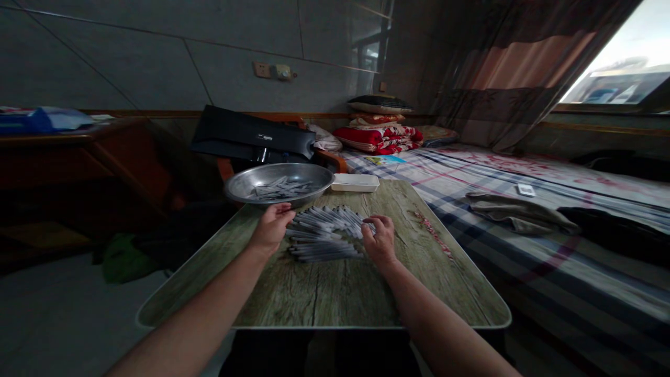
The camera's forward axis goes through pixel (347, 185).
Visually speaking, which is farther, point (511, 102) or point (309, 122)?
point (511, 102)

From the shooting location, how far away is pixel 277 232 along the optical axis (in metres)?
0.309

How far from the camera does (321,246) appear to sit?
0.405m

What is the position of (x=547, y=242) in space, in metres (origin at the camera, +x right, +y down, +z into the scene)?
(0.629, 0.237, 0.513)

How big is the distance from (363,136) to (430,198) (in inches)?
30.76

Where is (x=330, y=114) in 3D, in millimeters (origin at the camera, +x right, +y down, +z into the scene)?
(-157, -824, 1419)

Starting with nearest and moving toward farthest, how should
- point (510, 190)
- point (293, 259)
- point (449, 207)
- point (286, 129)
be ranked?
point (293, 259)
point (449, 207)
point (510, 190)
point (286, 129)

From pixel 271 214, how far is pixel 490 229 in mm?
704

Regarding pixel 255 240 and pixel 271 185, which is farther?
pixel 271 185

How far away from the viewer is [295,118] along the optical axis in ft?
4.197

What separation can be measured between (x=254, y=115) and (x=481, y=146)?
90.58 inches

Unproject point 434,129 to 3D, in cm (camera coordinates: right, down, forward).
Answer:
(95.3, -83.6, 180.7)

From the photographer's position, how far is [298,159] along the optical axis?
1.086 meters

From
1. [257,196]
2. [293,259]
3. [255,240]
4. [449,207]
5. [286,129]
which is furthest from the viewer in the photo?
[286,129]

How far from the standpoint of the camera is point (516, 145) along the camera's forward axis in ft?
5.256

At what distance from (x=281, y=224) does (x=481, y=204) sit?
2.503 ft

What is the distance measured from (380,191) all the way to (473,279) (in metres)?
0.455

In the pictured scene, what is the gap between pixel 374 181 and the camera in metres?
0.761

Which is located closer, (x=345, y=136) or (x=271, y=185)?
(x=271, y=185)

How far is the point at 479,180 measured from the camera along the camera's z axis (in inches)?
36.12

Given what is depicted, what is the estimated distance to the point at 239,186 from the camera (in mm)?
593

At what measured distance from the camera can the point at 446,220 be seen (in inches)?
25.08

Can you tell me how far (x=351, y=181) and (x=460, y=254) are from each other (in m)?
0.517
